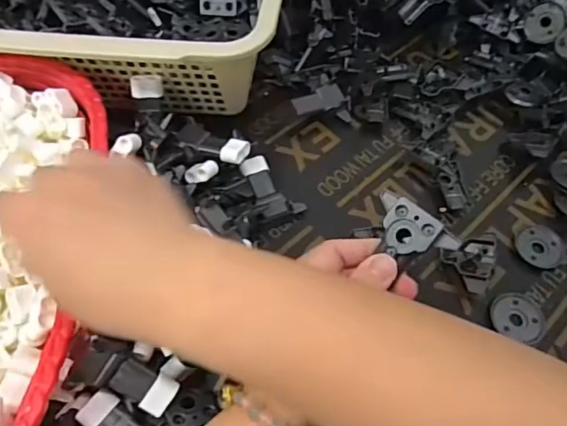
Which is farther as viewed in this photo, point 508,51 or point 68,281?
point 508,51

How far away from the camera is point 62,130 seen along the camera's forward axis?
43.0 centimetres

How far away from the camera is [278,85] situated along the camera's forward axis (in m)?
0.56

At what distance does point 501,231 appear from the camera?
473 millimetres

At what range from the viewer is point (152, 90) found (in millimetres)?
447

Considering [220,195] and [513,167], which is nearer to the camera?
[220,195]

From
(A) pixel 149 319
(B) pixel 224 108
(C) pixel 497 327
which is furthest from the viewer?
(B) pixel 224 108

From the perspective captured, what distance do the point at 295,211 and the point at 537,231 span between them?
0.22m

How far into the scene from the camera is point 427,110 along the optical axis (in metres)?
0.54

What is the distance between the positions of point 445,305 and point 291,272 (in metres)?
0.23

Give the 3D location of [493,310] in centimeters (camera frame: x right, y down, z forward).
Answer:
(17.4, 8.0, 43.0)

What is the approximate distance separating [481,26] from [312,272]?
0.44 m

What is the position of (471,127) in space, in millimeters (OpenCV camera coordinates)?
(197, -89, 543)

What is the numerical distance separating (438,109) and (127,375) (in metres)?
0.39

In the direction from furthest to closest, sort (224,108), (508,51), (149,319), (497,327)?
(508,51)
(224,108)
(497,327)
(149,319)

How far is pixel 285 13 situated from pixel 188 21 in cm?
11.7

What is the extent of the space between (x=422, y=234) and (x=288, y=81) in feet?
0.93

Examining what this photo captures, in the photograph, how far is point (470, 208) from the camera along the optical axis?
48.5 cm

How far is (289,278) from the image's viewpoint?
0.838 feet

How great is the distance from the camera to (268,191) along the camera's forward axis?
0.47 meters

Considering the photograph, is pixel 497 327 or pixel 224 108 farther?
pixel 224 108

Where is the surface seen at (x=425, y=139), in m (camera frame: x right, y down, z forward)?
(0.140, -0.073, 0.512)

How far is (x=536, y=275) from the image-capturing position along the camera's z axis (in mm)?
451
